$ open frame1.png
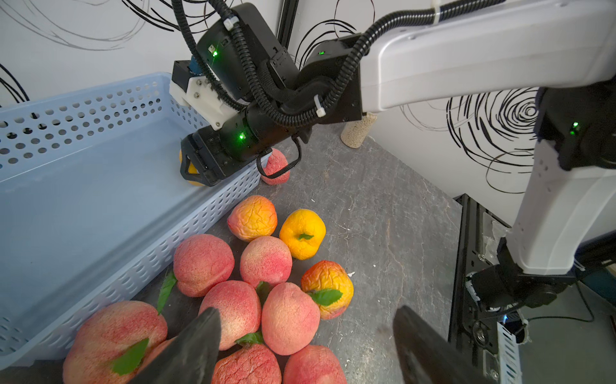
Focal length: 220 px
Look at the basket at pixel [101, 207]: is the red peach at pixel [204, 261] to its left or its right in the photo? Right.
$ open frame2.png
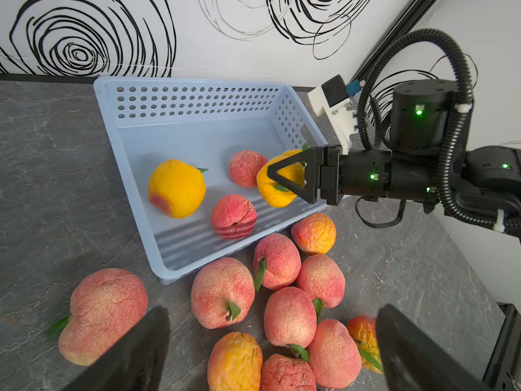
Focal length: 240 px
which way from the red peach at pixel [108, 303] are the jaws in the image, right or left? Right.
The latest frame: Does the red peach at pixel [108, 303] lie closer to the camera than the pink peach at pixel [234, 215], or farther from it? Closer.
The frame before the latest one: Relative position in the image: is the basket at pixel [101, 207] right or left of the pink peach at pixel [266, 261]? Left.
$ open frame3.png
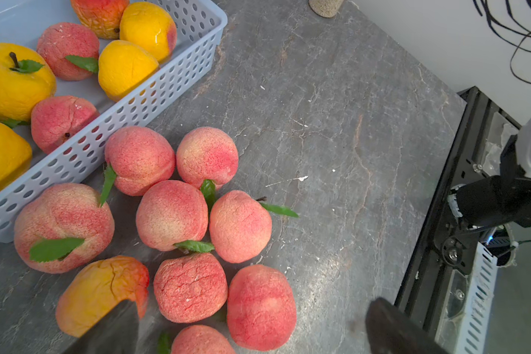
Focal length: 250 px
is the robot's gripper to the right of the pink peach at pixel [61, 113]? Yes.
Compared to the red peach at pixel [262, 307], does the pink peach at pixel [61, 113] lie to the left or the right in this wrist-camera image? Left.
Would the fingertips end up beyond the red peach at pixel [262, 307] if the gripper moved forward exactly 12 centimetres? Yes.
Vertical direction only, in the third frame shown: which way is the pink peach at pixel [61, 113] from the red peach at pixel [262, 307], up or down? Up.
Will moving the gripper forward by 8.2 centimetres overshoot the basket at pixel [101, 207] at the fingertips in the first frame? No.
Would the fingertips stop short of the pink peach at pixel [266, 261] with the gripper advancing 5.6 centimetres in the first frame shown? Yes.
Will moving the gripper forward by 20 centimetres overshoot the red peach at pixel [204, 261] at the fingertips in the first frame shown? Yes.
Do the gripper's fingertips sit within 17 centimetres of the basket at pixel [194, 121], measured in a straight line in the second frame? No.
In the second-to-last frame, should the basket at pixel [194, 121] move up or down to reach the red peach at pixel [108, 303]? Down.
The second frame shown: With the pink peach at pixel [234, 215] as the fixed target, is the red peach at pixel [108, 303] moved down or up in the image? Up.
